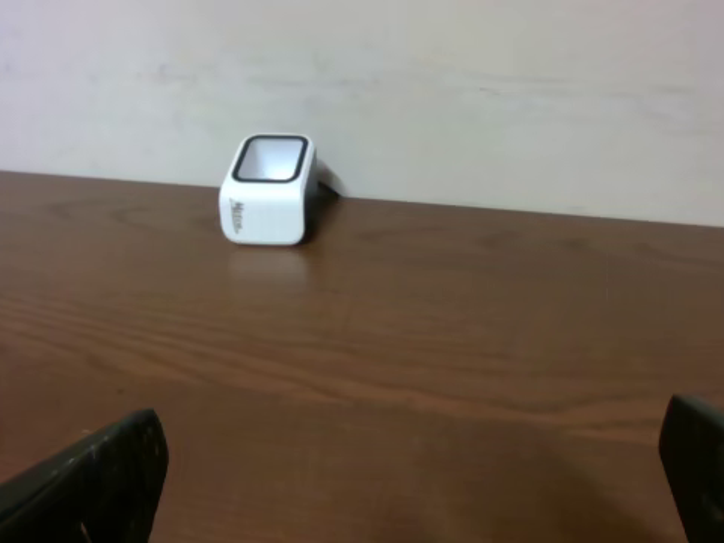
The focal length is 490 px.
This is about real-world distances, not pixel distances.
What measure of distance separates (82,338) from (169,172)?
1.098ft

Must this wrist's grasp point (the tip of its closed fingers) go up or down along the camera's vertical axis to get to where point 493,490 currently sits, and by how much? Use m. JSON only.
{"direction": "down", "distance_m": 0.090}

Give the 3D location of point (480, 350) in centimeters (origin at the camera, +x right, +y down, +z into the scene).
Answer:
(9.2, 6.1, 37.3)

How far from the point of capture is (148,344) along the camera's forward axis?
1.293ft

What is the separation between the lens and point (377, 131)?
580mm

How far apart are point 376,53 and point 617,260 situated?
1.118ft

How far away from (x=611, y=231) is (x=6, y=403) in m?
0.573

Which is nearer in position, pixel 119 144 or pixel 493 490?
pixel 493 490

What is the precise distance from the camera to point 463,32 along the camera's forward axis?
1.648 feet

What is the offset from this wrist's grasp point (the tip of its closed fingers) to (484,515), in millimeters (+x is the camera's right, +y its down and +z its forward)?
(59, 97, 164)

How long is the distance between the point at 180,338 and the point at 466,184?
1.194ft

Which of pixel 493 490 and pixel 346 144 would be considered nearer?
pixel 493 490

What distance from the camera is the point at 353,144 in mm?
595

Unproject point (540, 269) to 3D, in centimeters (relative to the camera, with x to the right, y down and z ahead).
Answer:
(17.8, -0.2, 47.4)

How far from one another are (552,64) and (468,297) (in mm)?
270

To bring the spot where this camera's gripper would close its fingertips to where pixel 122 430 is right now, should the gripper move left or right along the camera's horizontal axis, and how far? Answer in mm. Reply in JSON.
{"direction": "left", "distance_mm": 48}

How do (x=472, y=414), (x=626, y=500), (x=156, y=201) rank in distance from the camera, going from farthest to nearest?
1. (x=156, y=201)
2. (x=472, y=414)
3. (x=626, y=500)

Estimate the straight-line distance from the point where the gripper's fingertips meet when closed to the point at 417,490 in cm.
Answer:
20.2

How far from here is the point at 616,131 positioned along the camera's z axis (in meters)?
0.513

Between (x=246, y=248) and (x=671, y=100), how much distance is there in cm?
47.4

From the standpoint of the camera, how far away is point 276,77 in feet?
1.896

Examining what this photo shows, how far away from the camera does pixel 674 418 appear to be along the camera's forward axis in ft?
0.281

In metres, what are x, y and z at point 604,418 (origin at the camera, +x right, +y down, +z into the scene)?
(0.160, 0.097, 0.310)

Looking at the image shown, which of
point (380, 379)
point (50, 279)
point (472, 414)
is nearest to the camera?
point (472, 414)

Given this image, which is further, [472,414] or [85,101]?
[85,101]

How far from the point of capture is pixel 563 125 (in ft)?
1.714

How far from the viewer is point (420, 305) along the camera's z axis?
427 mm
